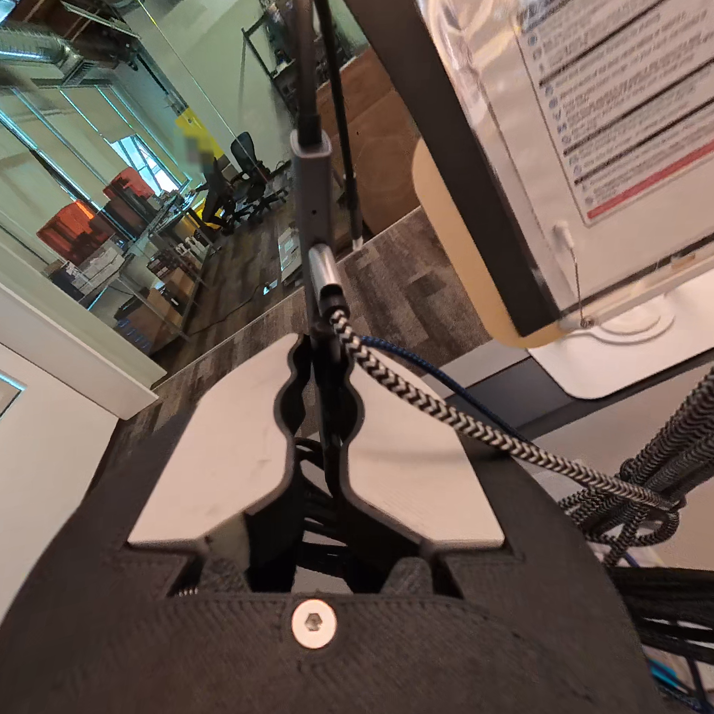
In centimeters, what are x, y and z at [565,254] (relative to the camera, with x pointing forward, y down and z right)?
(35.9, -9.3, 18.6)

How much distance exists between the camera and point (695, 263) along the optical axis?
13.69 inches

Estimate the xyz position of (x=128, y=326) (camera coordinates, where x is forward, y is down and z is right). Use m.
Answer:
(3.186, -0.282, -2.087)

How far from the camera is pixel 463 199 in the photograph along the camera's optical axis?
0.344 meters

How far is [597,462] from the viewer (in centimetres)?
41.3

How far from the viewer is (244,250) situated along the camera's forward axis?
459.6 centimetres

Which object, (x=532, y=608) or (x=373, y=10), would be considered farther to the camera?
(x=373, y=10)

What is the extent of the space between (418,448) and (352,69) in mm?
2669

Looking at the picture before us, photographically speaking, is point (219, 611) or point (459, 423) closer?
point (219, 611)

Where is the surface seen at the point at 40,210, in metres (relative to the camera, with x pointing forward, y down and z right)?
(3.600, -1.529, -3.301)

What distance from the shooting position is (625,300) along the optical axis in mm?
355

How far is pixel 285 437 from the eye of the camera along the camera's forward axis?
8.3cm

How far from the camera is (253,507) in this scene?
6.7 cm

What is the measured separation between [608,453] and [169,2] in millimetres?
6761

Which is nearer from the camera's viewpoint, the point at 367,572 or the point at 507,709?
the point at 507,709

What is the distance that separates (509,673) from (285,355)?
87 millimetres

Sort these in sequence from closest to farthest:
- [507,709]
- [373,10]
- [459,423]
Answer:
[507,709] < [459,423] < [373,10]

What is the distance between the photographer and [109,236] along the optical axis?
10.699 ft

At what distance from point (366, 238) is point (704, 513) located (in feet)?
8.825

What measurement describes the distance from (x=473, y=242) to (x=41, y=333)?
10.426 feet

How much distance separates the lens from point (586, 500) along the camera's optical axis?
5.11 inches

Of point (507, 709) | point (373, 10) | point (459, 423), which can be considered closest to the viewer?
point (507, 709)

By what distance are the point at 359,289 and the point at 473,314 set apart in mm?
891
